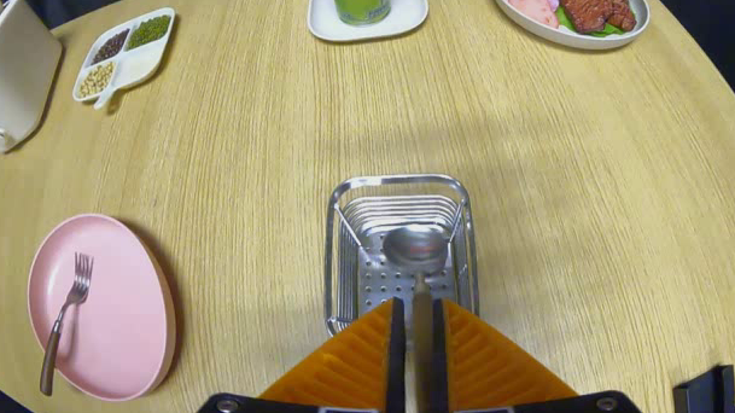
* **distance from camera to the spoon:** 27.3cm
* **camera range to the spot at pixel (314, 246):** 30.3cm
* **pink plate visible:** yes
* **the spot at pixel (600, 313)–the spot at pixel (703, 188) distance:** 16.3cm
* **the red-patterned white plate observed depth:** not in the image
